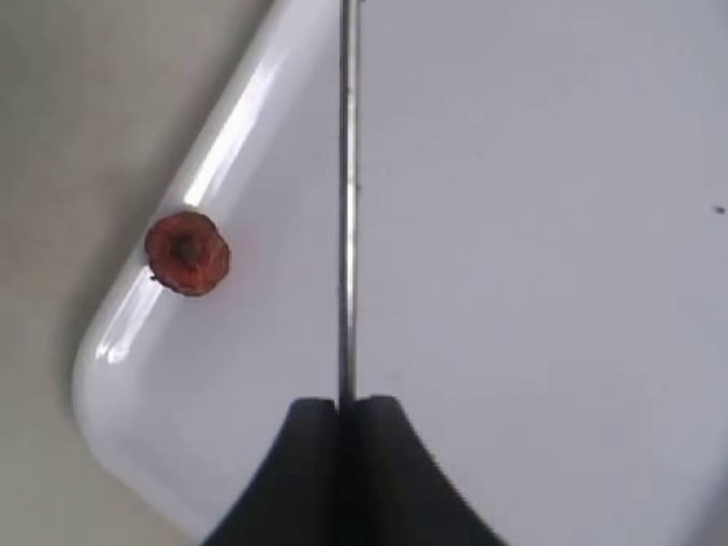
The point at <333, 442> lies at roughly 102 millimeters from the camera.
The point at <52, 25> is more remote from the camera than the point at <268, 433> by 48 millimeters.
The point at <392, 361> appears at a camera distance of 230 millimeters.
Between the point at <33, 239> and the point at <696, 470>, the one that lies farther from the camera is the point at <33, 239>.
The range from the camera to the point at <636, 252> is 214 millimeters.
